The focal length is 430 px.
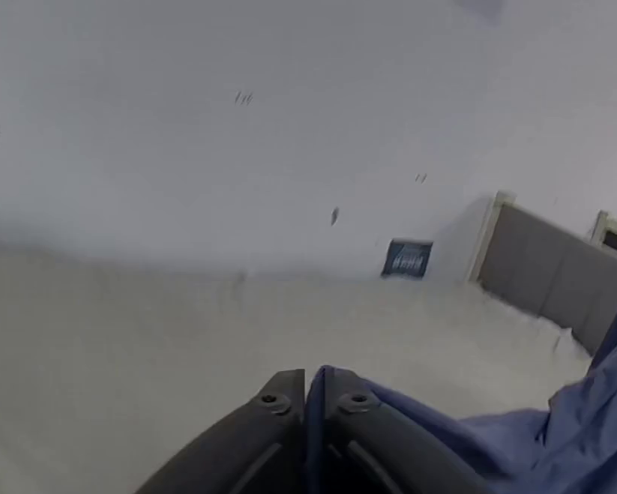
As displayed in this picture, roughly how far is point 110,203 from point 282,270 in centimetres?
52.7

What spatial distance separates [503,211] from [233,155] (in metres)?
0.911

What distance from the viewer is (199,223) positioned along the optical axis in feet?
3.706

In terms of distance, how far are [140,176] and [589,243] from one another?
4.014ft

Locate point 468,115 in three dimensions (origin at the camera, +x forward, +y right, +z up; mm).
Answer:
(1284, 525, 421)

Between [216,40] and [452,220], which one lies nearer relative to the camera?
[216,40]

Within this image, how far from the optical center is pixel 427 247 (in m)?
1.430

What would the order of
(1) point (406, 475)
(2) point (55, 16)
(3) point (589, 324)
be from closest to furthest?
(1) point (406, 475)
(2) point (55, 16)
(3) point (589, 324)

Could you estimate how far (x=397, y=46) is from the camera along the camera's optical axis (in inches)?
44.08

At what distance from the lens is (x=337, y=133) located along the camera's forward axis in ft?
3.824

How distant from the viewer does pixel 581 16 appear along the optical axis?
1287 mm

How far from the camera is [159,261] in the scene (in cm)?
113.0

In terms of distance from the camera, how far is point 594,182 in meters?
1.642

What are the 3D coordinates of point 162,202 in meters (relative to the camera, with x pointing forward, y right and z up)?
(1.073, -0.383, 0.112)

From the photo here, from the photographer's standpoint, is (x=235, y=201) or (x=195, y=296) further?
(x=235, y=201)

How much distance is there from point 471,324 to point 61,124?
1180 mm

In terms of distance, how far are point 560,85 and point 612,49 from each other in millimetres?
420

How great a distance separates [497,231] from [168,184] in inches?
41.64

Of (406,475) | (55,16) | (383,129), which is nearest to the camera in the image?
(406,475)

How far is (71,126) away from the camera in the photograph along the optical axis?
92.1 cm

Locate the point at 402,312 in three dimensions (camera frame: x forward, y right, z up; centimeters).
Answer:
(111.6, 24.8, -17.9)

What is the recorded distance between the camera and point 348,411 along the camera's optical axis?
9.0 cm

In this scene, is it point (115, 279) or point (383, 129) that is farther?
point (383, 129)
